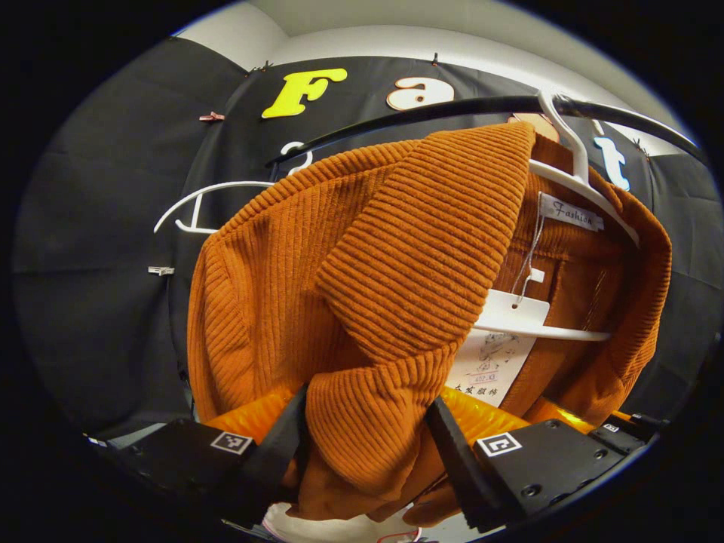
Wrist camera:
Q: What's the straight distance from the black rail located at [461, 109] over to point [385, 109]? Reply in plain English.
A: In the real scene, the black rail located at [461, 109] and point [385, 109] are separated by 25.1 inches, point to point.
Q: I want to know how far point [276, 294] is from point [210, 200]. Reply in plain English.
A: The segment joining point [276, 294] and point [210, 200] has a length of 36.5 inches.
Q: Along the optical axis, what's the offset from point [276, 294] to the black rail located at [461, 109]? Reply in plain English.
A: The distance from the camera to the black rail located at [461, 109] minus the distance to point [276, 294] comes out to 1.0 inches.
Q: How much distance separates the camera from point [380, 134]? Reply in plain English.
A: In this image, the depth of point [380, 134] is roughly 24.0 inches.
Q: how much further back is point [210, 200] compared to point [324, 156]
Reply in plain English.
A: How much farther point [210, 200] is than point [324, 156] from the camera: 4.8 inches.
